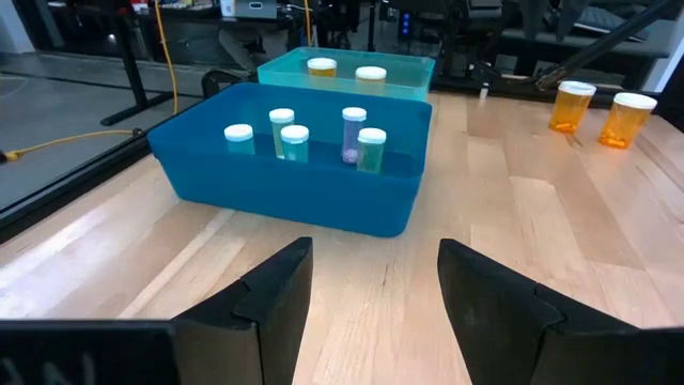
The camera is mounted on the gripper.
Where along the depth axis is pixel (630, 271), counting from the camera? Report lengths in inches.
11.4 in
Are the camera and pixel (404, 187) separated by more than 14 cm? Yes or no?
Yes
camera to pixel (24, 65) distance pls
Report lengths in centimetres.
317.7 cm
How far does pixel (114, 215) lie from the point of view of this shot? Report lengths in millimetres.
330 mm
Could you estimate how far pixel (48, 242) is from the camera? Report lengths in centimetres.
29.6 cm
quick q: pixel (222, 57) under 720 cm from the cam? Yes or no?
Yes
